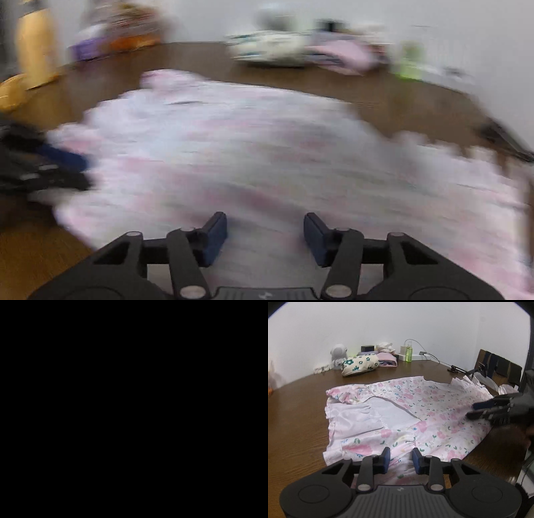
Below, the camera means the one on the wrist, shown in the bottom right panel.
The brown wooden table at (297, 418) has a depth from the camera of 8.8in.
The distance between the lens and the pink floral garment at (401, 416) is 9.2in.
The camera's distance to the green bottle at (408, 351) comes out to 23.7in.
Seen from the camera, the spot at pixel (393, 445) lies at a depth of 6.6in.
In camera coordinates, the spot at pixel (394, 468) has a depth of 5.4in.
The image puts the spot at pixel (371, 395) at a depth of 10.9in.
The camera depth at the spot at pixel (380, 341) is 23.7in.
